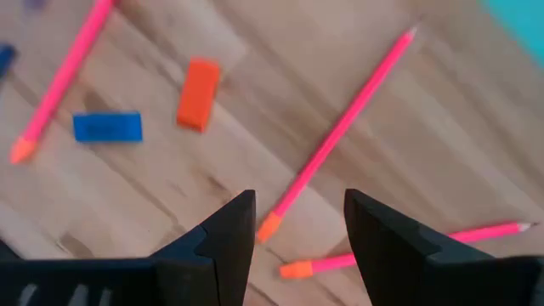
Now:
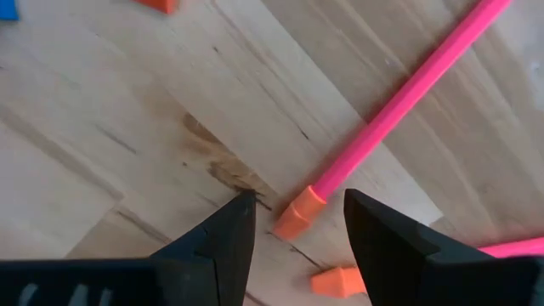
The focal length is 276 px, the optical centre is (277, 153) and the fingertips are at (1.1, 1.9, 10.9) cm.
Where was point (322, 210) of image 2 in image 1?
[282, 225]
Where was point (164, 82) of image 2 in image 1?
[200, 162]
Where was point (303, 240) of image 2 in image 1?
[272, 243]
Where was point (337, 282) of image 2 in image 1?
[295, 271]
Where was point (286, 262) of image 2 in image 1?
[264, 259]
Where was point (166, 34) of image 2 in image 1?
[201, 142]
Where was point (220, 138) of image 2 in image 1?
[226, 187]
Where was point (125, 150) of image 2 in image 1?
[180, 194]
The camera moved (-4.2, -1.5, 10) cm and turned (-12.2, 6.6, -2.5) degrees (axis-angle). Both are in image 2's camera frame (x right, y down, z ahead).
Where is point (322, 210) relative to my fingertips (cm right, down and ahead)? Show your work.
Match in image 1: (282, 225)
Lens distortion: small
With the camera's turn undone = (282, 225) rotated by (12.2, -6.6, 2.5) degrees = (249, 164)
Shift in x = 249 - 322 = -73 px
Pixels from centre = 249 - 277 = -28 px
Depth = (focal length · move right - pixels from centre · move ahead) / shift = (276 · (-4.2) - (-28) · 10) / (-73) = (-1159.2 - (-280)) / (-73) = -879.2 / (-73) = 12.0 cm
Right of the camera = (x - centre x) · depth / focal length = (322 - 277) · 12.0 / 276 = 2.0 cm
Down from the camera = (y - centre y) · depth / focal length = (210 - 153) · 12.0 / 276 = 2.5 cm
From the fingertips = (right, down, depth) - fingertips = (2.0, 2.5, 12.0) - (1.1, 1.9, 10.9) = (0.9, 0.6, 1.1) cm
Is that point where the fingertips would close? maybe
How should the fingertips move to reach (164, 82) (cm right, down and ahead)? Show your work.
Match in image 1: (200, 162)
Lens distortion: small
With the camera's turn undone = (200, 162) rotated by (12.2, -6.6, 2.5) degrees = (164, 97)
Shift in y = 97 - 82 = 15 px
Pixels from centre = 97 - 153 = -56 px
Depth = (focal length · move down - pixels from centre · move ahead) / shift = (276 · (-1.5) - (-56) · 10) / 15 = (-414 - (-560)) / 15 = 146 / 15 = 9.7 cm
Right of the camera = (x - centre x) · depth / focal length = (164 - 277) · 9.7 / 276 = -4.0 cm
Down from the camera = (y - centre y) · depth / focal length = (82 - 153) · 9.7 / 276 = -2.5 cm
From the fingertips = (right, down, depth) - fingertips = (-4.0, -2.5, 9.7) - (1.1, 1.9, 10.9) = (-5.1, -4.4, -1.2) cm
Is that point where the fingertips would close? no
